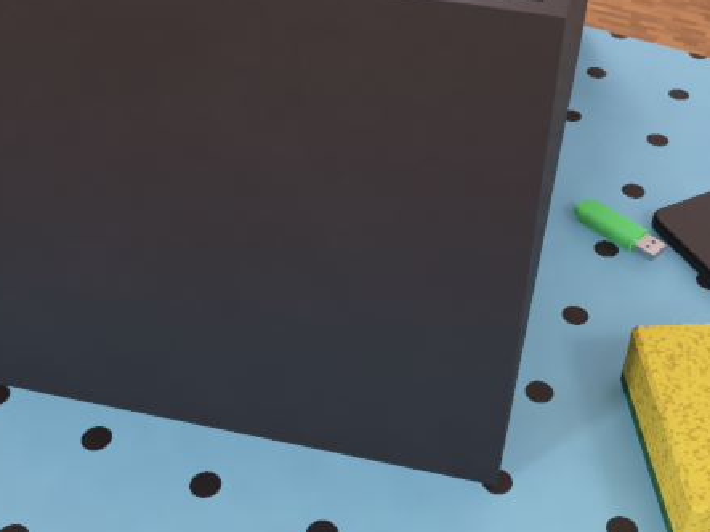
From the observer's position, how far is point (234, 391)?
46.2 centimetres

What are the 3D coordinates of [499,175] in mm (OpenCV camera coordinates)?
(46, -29, 353)

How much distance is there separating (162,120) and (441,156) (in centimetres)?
9.6

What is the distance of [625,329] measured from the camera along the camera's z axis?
20.67 inches

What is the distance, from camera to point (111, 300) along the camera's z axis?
443mm

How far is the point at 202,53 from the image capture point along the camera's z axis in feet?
1.15

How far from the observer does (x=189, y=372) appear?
0.46 m

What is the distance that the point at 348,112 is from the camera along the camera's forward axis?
35.2 centimetres

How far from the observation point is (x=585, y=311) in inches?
21.01

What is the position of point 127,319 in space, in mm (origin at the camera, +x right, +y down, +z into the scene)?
(-90, 21, 448)

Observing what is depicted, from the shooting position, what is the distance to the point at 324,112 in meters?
0.35

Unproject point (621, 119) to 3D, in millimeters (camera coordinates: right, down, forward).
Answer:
(159, -87, 652)

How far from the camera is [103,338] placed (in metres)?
0.46
